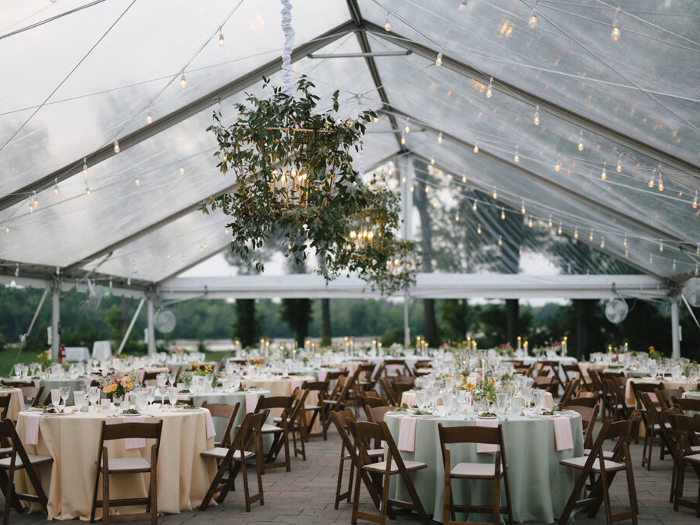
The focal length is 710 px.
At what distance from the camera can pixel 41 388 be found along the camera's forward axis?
7.86 m

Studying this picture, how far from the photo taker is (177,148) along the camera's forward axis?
1040cm

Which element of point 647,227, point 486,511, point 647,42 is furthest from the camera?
point 647,227

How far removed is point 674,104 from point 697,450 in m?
3.37

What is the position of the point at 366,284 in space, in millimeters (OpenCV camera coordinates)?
(387, 535, 17069)

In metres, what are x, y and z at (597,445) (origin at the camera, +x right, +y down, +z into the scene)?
(1.64, 1.21, 4.72)

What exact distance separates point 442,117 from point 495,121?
137 centimetres

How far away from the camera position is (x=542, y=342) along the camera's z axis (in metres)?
21.0

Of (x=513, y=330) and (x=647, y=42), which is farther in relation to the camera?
(x=513, y=330)

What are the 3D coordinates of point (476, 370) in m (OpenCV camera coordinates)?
(1.40, 1.20, 7.91)

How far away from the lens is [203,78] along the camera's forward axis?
883 centimetres

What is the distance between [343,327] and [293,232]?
2277 centimetres

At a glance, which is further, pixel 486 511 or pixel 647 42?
pixel 647 42

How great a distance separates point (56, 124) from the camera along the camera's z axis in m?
7.99

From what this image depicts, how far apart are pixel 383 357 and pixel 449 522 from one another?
427 inches

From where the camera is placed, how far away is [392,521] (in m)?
5.27

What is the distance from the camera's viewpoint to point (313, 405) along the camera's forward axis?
10259 mm

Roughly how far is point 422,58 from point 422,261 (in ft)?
27.2

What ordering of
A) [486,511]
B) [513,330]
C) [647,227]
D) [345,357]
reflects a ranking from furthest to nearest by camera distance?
[513,330] → [345,357] → [647,227] → [486,511]

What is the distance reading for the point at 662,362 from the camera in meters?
11.3

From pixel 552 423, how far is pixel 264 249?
552 inches

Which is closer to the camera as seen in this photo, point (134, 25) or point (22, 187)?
point (134, 25)

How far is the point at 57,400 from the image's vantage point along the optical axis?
5753mm
